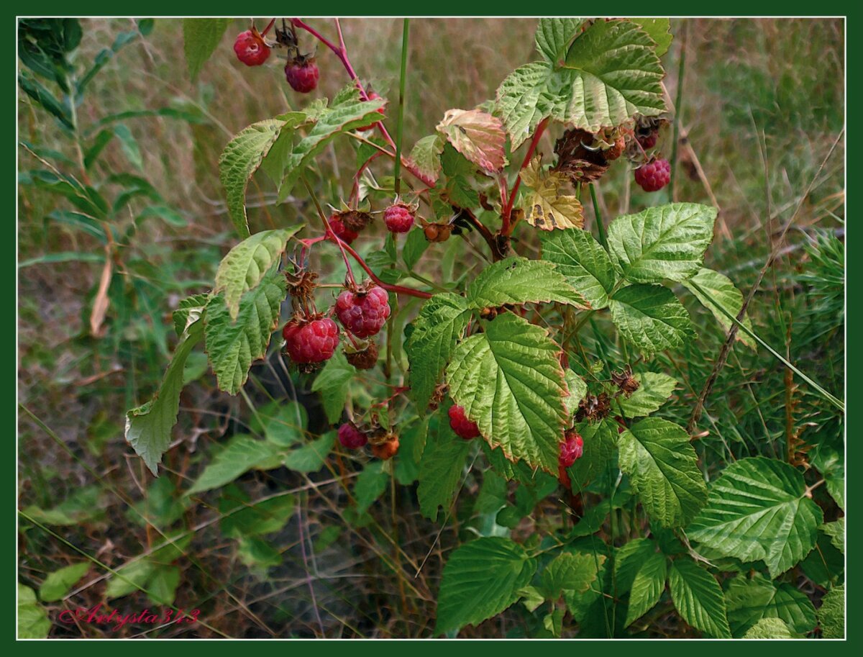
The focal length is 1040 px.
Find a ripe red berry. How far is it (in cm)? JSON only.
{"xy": [363, 311], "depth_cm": 31.4}
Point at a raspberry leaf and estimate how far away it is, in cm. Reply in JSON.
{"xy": [163, 401], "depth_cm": 32.5}
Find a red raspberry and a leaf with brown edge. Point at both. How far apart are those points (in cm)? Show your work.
Red raspberry: at (311, 340), depth: about 30.9 cm
Leaf with brown edge: at (549, 200), depth: about 34.0 cm
Offset in the image plane: about 8.7 cm
Depth offset = 34.0 - 30.9 = 3.1 cm
Straight-line distance = sqrt(offset in the image plane^2 + depth offset^2) = sqrt(8.7^2 + 3.1^2) = 9.2 cm
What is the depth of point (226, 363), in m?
0.304
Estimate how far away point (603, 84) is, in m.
0.321
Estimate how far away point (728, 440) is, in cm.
44.1
